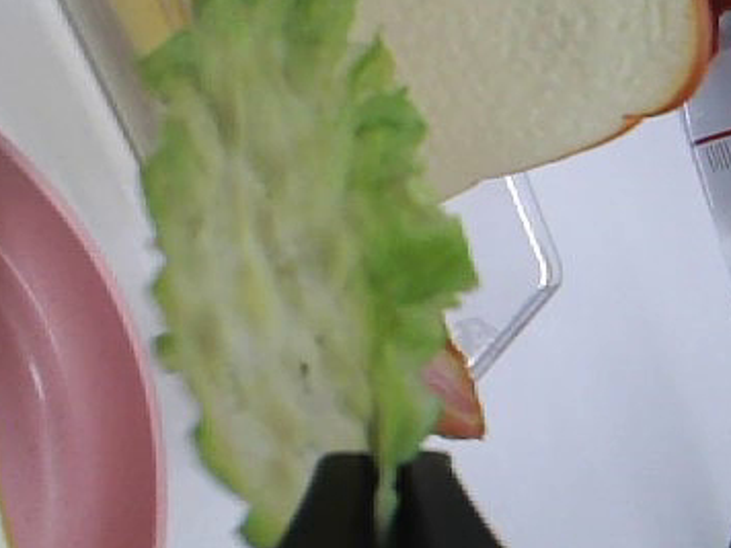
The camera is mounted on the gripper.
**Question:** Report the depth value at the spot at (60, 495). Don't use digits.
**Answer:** twenty-six centimetres

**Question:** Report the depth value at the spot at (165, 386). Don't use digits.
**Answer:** thirty-one centimetres

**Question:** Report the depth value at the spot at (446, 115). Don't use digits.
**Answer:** thirty-six centimetres

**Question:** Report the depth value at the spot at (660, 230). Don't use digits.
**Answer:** fifty-nine centimetres

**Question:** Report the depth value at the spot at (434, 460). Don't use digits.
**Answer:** eleven centimetres

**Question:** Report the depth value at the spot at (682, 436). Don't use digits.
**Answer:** fifty-eight centimetres

